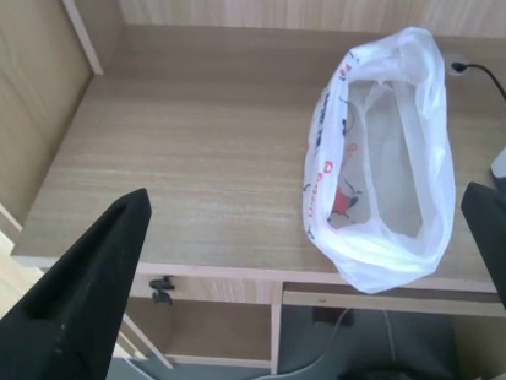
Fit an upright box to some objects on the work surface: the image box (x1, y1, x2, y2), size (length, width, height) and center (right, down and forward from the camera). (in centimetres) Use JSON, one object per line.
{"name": "white plastic bag", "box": [303, 28, 456, 293], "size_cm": [35.3, 15.4, 9.4], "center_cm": [14.7, -4.9, 50.0]}

